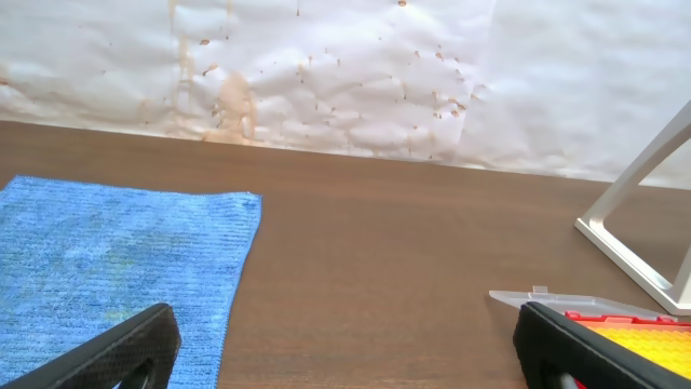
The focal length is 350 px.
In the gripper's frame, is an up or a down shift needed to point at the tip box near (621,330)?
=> down
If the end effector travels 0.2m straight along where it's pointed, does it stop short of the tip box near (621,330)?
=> no
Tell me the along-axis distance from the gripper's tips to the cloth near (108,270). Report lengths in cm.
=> about 16.8cm
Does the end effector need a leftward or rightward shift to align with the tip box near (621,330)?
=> right
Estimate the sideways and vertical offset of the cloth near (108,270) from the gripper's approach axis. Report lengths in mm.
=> left 221mm, then down 128mm
